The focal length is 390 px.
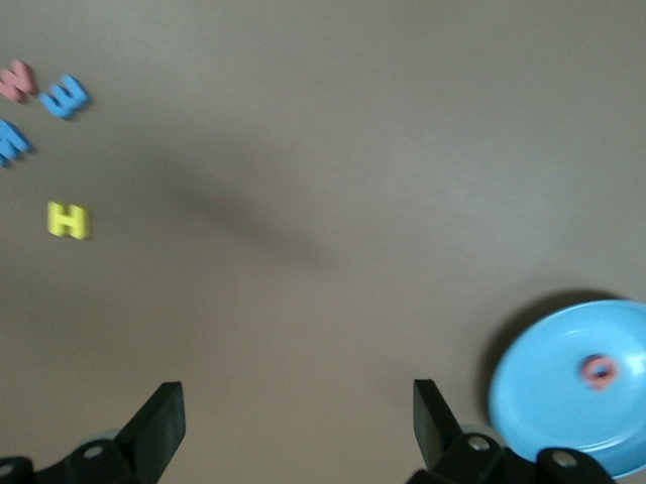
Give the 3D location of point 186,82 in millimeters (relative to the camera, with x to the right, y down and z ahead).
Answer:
(-126, -147, 352)

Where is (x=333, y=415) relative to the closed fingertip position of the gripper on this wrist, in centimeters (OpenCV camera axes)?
(2.0, 12.6, 25.4)

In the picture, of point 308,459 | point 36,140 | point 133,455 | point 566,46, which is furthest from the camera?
point 308,459

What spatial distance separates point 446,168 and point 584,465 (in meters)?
0.302

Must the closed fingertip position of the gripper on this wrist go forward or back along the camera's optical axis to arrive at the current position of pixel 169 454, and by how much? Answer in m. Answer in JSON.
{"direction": "back", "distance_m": 0.033}

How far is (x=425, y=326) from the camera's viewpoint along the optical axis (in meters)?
0.394

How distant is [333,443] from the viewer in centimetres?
42.5

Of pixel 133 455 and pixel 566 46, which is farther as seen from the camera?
pixel 566 46

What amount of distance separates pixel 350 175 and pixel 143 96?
204mm

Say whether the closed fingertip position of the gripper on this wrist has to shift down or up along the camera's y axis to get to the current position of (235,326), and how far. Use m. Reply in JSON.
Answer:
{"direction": "down", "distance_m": 0.025}

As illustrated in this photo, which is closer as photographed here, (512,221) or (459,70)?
(459,70)

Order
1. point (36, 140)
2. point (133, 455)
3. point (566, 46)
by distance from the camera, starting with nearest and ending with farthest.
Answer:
point (133, 455), point (566, 46), point (36, 140)

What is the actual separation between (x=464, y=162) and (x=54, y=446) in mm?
533

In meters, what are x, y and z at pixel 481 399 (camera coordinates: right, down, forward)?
(0.165, 0.165, 0.409)

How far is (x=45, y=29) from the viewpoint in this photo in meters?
0.346

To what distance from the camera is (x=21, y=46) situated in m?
0.349

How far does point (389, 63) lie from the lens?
0.345m

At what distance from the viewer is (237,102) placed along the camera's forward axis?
355 millimetres

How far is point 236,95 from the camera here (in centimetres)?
35.4

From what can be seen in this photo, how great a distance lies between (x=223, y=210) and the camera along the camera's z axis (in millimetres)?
375

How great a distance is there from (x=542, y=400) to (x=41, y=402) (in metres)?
0.535

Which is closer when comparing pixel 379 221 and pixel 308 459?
pixel 379 221

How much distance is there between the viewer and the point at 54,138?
0.366m

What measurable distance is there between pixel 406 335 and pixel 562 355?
0.519ft

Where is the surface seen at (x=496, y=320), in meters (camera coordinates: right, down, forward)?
(0.172, 0.077, 0.391)

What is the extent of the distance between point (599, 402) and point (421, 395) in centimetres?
38.1

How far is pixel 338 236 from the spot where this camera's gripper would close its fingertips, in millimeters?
226
